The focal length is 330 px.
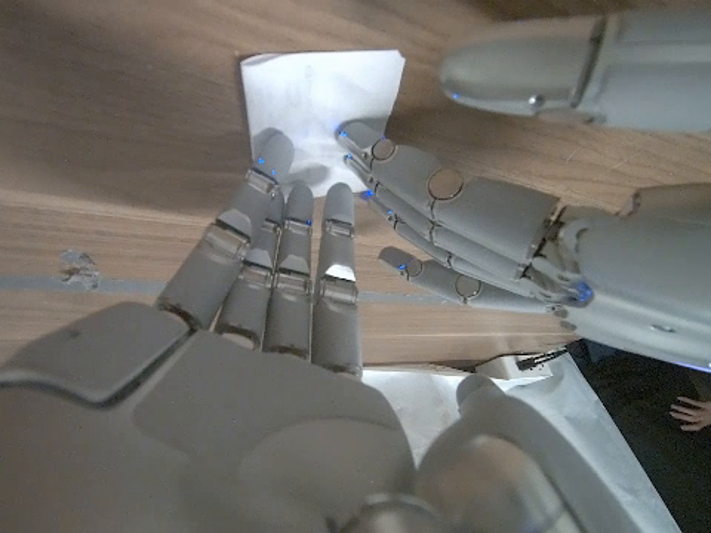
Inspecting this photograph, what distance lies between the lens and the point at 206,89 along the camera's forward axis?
119 mm

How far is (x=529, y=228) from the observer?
4.30 inches

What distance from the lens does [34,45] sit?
9.4cm

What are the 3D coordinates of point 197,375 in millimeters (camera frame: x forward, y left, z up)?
(57, 29, -18)

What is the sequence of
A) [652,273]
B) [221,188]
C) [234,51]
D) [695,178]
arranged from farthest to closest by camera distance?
[695,178] → [221,188] → [234,51] → [652,273]

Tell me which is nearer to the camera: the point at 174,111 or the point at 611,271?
the point at 611,271

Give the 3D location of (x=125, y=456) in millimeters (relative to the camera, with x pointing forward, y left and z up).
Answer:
(43, 33, -25)

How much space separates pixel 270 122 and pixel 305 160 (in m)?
0.03

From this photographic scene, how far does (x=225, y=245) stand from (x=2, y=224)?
13.9 cm

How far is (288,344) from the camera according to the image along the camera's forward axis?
92 millimetres

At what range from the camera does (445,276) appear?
178 mm

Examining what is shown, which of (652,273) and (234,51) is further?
(234,51)

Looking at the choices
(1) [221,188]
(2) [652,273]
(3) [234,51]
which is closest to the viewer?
(2) [652,273]

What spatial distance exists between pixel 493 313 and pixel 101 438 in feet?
1.38

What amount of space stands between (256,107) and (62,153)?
8.1 cm

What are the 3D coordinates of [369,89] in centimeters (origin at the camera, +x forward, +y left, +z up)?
(13.7, -0.5, 6.5)

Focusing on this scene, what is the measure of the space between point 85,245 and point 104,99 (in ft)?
0.29

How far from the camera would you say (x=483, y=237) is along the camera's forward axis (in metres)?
0.12

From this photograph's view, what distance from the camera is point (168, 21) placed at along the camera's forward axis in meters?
0.10

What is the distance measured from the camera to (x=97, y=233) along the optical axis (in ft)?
0.52

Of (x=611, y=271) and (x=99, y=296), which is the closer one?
(x=611, y=271)

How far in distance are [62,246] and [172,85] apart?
0.11m

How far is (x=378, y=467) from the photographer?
0.198ft
